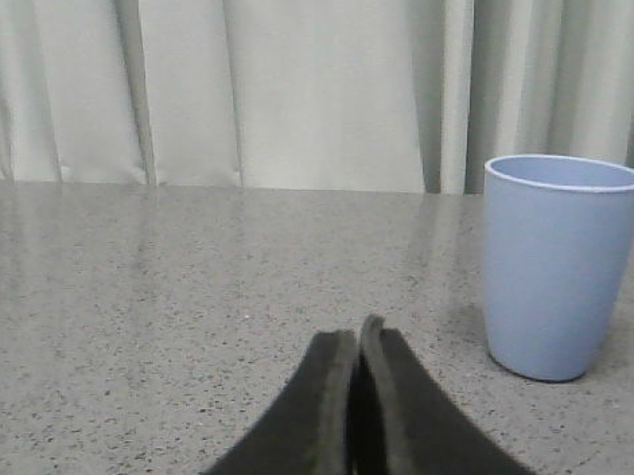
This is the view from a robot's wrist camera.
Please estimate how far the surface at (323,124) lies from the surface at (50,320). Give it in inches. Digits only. 13.9
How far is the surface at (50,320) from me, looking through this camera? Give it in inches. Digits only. 15.5
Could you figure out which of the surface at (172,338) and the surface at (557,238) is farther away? surface at (172,338)
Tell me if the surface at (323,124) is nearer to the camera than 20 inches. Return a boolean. False
